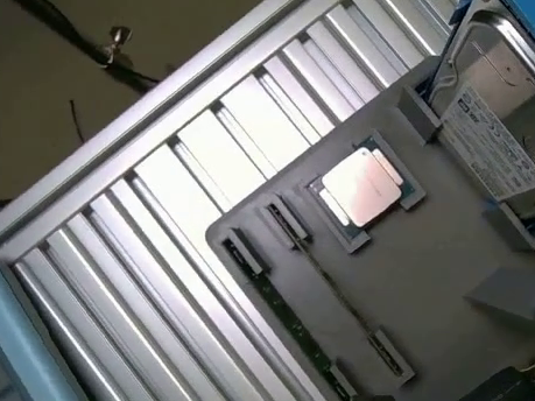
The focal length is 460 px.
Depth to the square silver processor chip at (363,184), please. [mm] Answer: It's 300mm away.
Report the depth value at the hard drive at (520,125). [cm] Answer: Roughly 20cm from the viewpoint.
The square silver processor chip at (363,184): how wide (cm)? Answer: Close to 5cm.
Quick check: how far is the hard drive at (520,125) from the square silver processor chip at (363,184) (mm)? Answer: I'd say 118mm.
